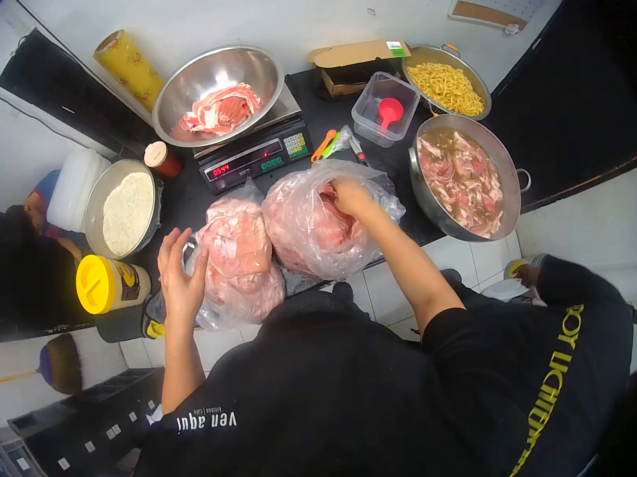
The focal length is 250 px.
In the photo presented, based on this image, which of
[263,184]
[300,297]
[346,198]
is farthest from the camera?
[263,184]

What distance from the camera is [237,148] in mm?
638

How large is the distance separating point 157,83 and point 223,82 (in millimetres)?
217

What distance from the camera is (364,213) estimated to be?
460 mm

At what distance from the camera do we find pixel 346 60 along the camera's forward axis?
580 mm

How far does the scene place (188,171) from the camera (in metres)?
0.71

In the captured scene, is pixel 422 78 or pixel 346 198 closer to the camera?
pixel 346 198

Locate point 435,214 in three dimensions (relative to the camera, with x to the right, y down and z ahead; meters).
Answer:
(0.336, -0.069, 0.641)

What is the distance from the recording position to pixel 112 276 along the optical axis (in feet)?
1.49

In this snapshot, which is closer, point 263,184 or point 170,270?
point 170,270

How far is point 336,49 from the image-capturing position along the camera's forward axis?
0.58 metres

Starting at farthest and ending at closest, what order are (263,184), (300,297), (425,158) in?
1. (263,184)
2. (425,158)
3. (300,297)

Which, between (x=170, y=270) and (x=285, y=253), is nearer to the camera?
(x=170, y=270)

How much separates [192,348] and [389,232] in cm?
38.6

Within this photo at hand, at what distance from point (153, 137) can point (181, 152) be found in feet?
0.43

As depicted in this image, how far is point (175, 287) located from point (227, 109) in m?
0.52

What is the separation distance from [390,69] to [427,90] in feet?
0.50

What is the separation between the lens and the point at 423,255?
0.39 meters

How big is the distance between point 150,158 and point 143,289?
0.42 m

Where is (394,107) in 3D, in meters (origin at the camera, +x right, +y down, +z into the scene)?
(0.274, -0.450, 0.732)

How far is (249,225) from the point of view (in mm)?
564

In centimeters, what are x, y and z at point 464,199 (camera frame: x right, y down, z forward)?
(43.6, -11.5, 62.2)

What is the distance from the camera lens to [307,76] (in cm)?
75.9
